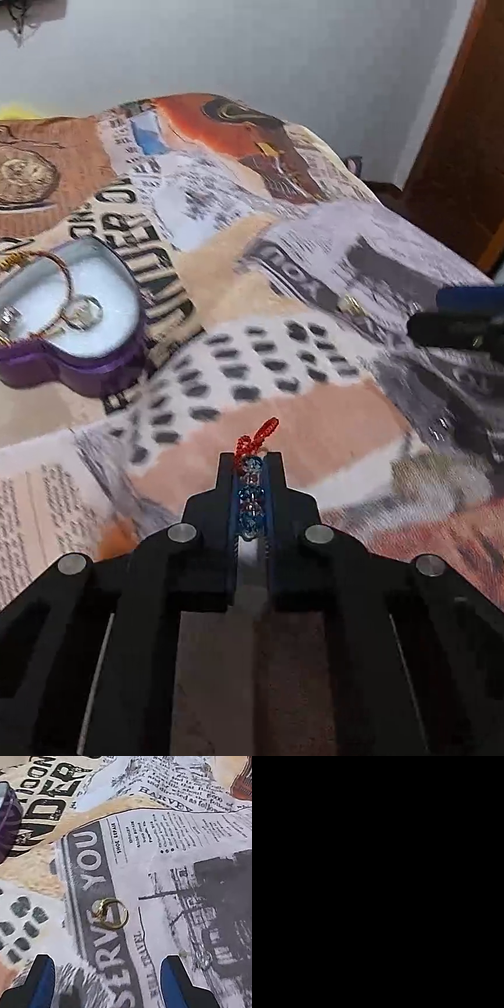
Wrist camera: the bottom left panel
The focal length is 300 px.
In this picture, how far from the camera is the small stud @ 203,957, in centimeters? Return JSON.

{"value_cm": 16.6}

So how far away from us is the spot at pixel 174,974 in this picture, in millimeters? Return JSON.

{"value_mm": 103}

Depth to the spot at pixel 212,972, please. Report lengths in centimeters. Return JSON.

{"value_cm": 15.9}

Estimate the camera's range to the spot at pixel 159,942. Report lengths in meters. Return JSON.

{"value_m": 0.171}

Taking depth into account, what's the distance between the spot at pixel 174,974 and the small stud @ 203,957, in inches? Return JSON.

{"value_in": 2.7}

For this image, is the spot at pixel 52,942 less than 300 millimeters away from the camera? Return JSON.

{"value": true}

